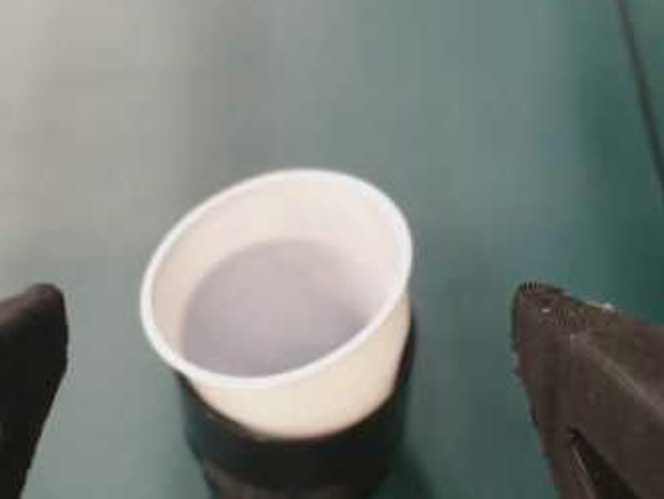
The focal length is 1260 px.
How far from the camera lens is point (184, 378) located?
36.4 cm

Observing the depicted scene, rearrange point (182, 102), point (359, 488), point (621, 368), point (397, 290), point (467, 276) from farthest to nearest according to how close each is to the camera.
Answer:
point (182, 102) > point (467, 276) > point (359, 488) > point (397, 290) > point (621, 368)

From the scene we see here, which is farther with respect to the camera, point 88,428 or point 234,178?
point 234,178

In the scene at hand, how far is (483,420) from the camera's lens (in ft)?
1.372

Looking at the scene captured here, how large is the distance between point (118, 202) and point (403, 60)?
0.447ft

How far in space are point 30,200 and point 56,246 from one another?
26mm

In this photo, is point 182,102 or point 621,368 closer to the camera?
point 621,368

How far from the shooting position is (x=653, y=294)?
452 mm

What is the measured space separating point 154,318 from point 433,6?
0.844 feet

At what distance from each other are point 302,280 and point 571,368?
28.8 centimetres

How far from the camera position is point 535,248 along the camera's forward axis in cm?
46.6

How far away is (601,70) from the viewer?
525 mm

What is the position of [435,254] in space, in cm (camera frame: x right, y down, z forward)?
(3.8, 0.2, 46.3)

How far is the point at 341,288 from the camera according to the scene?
1.276 ft

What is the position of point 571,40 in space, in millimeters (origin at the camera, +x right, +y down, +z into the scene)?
(102, -89, 537)

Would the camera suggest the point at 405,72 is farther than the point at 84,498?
Yes

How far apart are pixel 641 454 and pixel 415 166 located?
1.333ft

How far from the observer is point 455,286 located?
454mm

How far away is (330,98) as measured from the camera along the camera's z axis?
1.684 feet

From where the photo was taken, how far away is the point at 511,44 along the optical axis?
1.755 ft

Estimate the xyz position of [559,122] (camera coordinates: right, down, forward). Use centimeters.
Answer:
(9.1, -5.1, 50.6)

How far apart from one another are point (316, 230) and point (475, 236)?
0.104 m

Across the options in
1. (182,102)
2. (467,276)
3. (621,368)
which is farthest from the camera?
(182,102)
